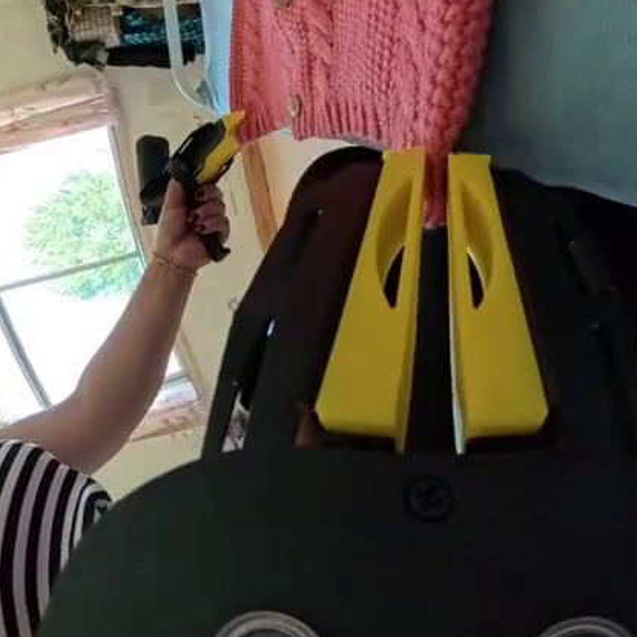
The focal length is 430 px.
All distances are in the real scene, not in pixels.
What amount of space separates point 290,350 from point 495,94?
0.461 ft

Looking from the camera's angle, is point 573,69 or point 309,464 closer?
point 309,464

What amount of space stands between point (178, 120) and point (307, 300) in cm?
320.8

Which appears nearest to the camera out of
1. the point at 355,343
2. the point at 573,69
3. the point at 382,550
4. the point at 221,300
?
the point at 382,550

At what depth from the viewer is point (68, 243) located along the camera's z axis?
10.421 ft

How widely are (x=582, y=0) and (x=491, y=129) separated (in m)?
0.071

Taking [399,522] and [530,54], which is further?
[530,54]

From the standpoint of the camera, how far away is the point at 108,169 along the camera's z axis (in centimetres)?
293.4

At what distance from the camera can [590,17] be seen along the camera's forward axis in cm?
9.2

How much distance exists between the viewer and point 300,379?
2.92 inches

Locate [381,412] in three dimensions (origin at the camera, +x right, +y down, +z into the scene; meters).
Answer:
(0.009, 0.015, 0.070)

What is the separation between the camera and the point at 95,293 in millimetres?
3474

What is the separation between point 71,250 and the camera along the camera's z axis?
321.9 cm

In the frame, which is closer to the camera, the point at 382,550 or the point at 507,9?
the point at 382,550

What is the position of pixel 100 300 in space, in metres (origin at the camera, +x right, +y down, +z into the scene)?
(-1.827, -0.044, 3.514)

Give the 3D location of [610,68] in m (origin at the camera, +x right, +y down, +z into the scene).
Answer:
(0.091, -0.074, 0.096)

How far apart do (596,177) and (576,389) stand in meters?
0.109

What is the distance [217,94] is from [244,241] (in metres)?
2.638

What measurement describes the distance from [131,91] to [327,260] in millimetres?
3173

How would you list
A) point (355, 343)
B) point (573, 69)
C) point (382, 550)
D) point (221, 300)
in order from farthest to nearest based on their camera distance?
1. point (221, 300)
2. point (573, 69)
3. point (355, 343)
4. point (382, 550)

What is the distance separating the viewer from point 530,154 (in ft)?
0.490

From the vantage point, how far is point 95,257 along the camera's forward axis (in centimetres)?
331.0

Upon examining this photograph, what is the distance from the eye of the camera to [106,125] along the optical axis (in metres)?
2.613
